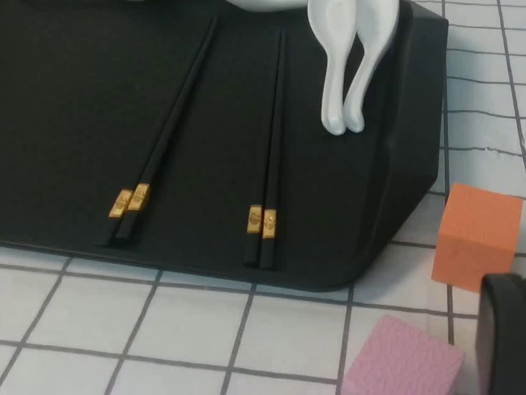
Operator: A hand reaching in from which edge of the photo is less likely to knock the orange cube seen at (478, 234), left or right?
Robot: left
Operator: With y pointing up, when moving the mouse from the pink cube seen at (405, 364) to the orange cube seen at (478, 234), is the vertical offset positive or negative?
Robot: positive
